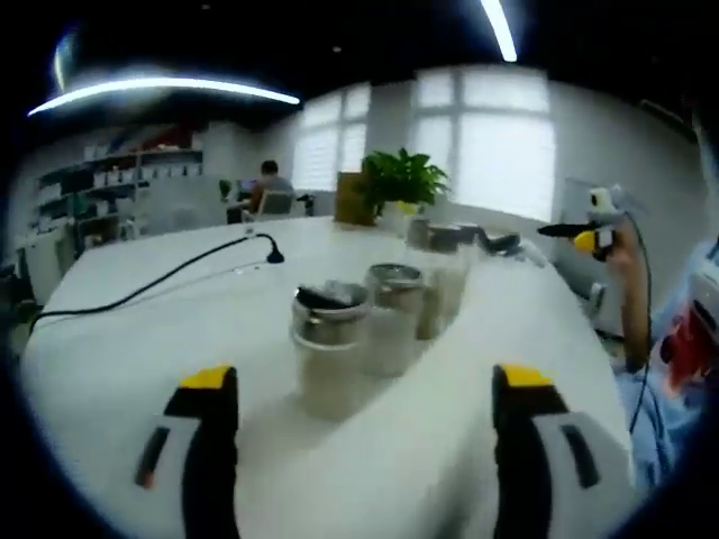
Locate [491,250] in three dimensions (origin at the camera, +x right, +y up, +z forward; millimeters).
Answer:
(437, 55, 733)

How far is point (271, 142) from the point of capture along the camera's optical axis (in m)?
4.347

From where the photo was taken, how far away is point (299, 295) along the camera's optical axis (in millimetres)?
123

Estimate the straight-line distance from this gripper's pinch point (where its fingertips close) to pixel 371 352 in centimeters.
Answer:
5.5

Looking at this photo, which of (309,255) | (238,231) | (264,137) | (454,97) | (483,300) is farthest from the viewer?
(264,137)

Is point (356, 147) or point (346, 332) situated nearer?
point (346, 332)

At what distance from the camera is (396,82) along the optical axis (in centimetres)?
243.8

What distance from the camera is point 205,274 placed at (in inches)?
13.82

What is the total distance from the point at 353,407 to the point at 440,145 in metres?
2.796

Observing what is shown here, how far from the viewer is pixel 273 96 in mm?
2781

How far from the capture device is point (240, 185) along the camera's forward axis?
9.286 feet

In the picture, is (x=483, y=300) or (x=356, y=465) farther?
(x=483, y=300)

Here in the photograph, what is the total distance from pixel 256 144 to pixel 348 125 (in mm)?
2865

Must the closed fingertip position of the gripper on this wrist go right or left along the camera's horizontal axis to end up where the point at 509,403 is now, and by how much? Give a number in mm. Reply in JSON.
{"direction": "right", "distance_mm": 58}

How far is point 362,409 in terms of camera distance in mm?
149

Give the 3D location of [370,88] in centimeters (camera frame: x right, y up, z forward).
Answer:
(6.2, 259.8, 268.8)

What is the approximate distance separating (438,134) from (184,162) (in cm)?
457.1

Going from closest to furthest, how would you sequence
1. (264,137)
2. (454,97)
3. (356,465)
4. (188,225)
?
1. (356,465)
2. (188,225)
3. (454,97)
4. (264,137)

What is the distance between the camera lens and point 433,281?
223mm

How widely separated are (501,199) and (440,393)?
8.083ft

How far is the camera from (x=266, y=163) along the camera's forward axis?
240.0 cm

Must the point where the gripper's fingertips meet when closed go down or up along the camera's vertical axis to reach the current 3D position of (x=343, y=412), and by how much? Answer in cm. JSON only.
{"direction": "down", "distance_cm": 5.1}

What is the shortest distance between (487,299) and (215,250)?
0.478 m

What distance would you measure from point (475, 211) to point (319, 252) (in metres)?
2.190

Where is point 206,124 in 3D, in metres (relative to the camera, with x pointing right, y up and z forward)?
(-3.347, 2.989, 3.367)

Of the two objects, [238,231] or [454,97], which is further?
[454,97]

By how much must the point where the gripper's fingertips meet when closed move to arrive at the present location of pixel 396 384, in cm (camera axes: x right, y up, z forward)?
(2.8, -4.8, 5.3)
